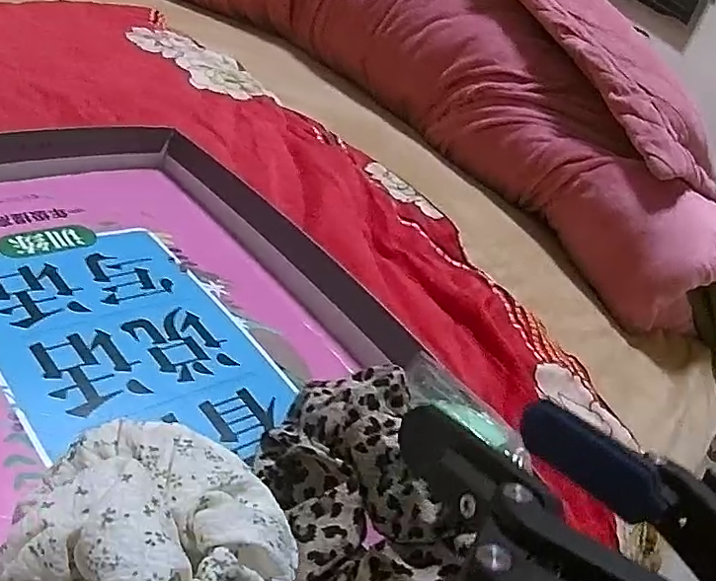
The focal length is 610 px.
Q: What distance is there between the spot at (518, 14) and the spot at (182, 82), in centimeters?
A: approximately 41.1 centimeters
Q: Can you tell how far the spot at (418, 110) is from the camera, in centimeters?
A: approximately 74.8 centimeters
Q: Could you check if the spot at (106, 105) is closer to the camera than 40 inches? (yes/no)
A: yes
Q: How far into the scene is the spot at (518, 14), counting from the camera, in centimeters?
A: approximately 67.2 centimeters
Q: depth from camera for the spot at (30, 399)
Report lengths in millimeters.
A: approximately 187 millimeters
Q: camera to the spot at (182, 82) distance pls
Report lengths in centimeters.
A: approximately 53.8 centimeters
